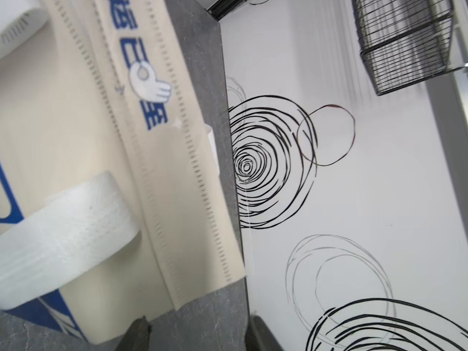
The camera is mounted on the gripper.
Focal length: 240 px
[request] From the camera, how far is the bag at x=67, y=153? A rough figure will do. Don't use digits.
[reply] ten centimetres
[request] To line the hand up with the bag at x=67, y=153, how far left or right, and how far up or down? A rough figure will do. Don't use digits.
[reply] five centimetres left, six centimetres up
